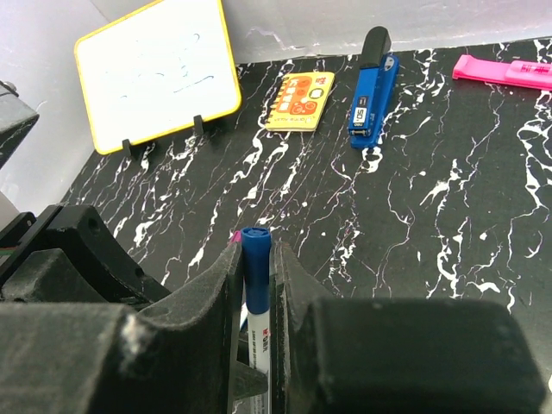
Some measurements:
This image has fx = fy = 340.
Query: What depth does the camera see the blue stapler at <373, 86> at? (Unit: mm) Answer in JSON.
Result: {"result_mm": 395}
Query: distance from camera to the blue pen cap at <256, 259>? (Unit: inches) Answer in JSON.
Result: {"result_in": 5.3}
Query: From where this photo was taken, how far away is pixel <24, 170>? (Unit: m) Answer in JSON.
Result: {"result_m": 0.614}
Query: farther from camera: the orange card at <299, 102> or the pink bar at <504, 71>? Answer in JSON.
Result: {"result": "orange card"}
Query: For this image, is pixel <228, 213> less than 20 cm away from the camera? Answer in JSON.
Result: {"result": false}
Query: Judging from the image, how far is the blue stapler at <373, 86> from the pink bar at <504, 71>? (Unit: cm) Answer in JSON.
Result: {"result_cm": 14.3}
